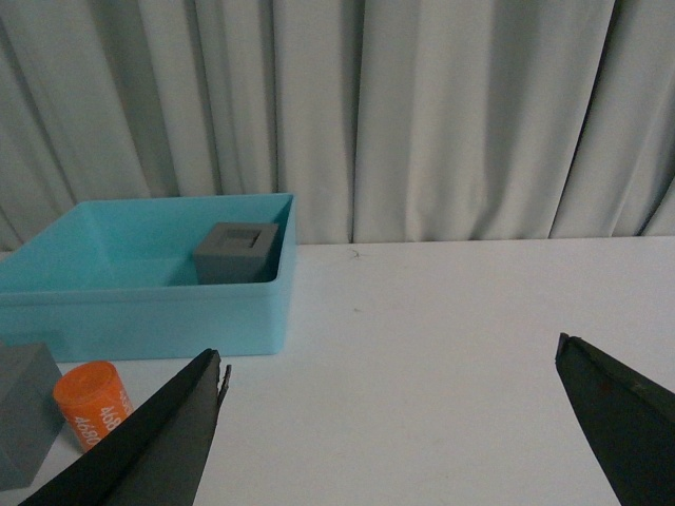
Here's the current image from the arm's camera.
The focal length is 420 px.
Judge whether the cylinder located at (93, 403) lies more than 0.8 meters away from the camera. nope
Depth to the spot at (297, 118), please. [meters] 0.57 meters
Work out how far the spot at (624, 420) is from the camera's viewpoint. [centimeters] 8 centimeters
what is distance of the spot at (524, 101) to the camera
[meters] 0.57 meters
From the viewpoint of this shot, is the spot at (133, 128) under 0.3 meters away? nope
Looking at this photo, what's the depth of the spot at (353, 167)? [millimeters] 629 millimeters
